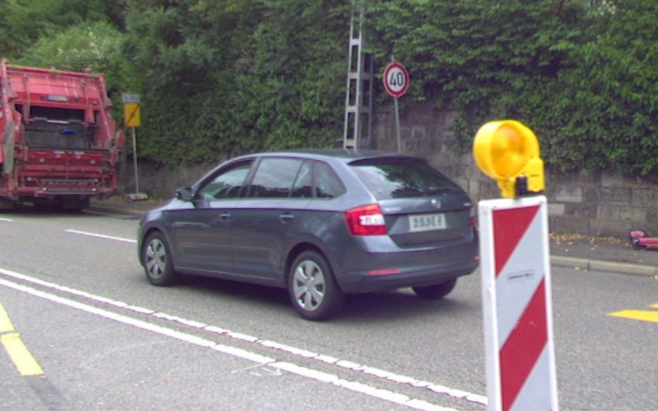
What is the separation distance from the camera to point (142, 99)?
75.7 feet

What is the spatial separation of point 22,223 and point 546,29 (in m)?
11.6

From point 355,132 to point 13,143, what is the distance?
7.94m

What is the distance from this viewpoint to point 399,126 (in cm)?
1517

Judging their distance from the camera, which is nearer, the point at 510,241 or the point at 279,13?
the point at 510,241

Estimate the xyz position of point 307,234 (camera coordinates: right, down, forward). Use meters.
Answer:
(-0.16, 0.23, 6.86)

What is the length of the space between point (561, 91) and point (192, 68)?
1022 centimetres

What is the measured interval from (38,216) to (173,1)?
598 centimetres

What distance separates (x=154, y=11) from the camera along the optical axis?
21128mm

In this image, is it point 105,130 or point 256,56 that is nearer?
point 256,56

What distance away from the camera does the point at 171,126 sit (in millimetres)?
21966

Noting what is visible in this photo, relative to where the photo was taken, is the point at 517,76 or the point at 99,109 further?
the point at 99,109

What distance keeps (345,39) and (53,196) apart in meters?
7.39

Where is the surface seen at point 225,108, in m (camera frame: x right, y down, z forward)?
(-2.40, -2.27, 19.23)

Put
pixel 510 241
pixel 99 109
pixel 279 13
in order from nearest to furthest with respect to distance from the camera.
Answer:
1. pixel 510 241
2. pixel 279 13
3. pixel 99 109

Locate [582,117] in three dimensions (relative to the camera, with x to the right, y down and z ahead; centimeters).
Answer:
(386, -129, 1167)

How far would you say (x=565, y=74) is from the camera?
1204cm

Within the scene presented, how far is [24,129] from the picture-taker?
59.7 feet

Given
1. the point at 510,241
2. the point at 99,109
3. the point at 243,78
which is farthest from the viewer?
the point at 99,109

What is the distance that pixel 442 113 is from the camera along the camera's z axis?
47.1ft

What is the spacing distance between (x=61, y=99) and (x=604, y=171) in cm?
1303

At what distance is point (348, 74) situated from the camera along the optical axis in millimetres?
15451

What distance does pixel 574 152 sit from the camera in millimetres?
11948
